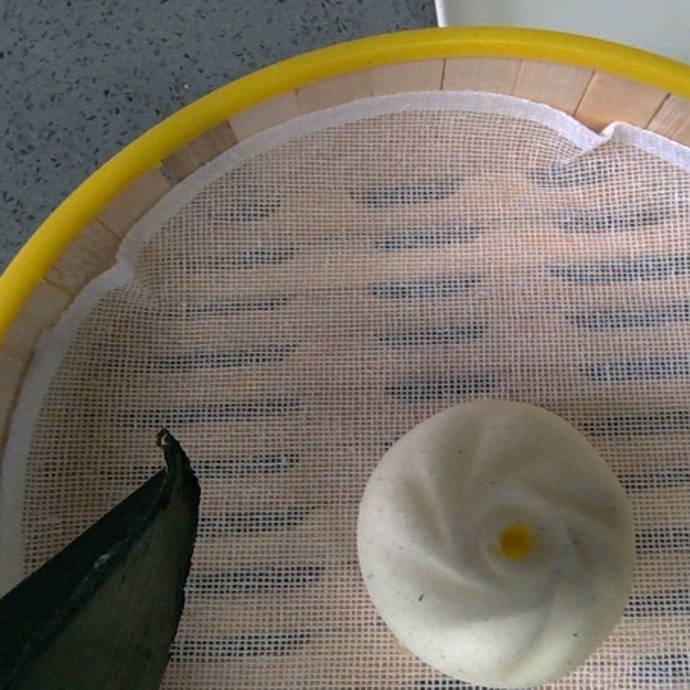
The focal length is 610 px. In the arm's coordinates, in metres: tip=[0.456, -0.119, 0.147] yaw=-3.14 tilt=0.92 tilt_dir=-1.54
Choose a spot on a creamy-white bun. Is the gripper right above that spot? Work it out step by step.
Creamy-white bun: pixel (497, 532)
Spot straight below the gripper: (436, 485)
Gap right in the image ≈ 0.011 m
Gap up in the image ≈ -0.008 m
Image right, in the arm's axes = (cos(yaw), sin(yaw)) = (cos(-3.14), sin(-3.14)) = (-1.000, -0.002)
Image up, in the arm's axes = (-sin(yaw), cos(yaw)) = (0.002, -1.000)
Move = gap right × image right + gap up × image up = 0.011 × (-1.000, -0.002) + (-0.008) × (0.002, -1.000) = (-0.011, 0.008) m
New position = tip + move = (0.456, -0.119) + (-0.011, 0.008) = (0.445, -0.111) m
Length of the move = √((-0.011)² + 0.008²) = 0.014 m
Lined up (within 0.02 m)? 0.014 < 0.02, so yes
